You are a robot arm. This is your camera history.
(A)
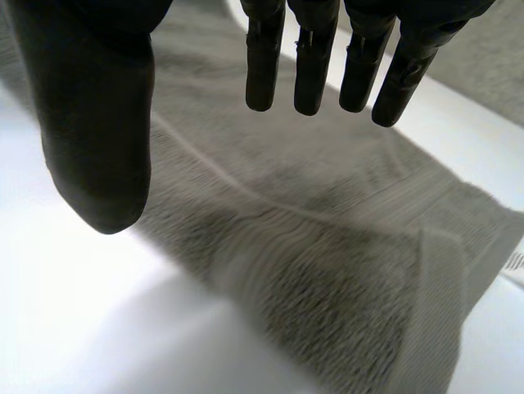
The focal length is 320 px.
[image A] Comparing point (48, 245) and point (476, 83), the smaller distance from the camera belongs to point (48, 245).
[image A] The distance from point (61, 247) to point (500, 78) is 722 mm.
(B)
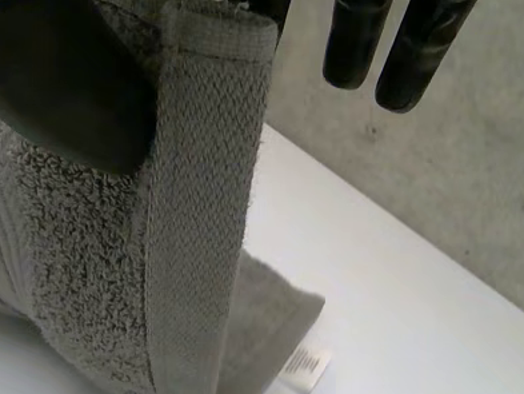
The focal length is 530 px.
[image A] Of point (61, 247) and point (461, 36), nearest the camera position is point (61, 247).
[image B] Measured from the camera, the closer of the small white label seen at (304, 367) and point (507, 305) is the small white label seen at (304, 367).
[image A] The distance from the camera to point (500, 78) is 579 mm.
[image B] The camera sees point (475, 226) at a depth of 694 mm.
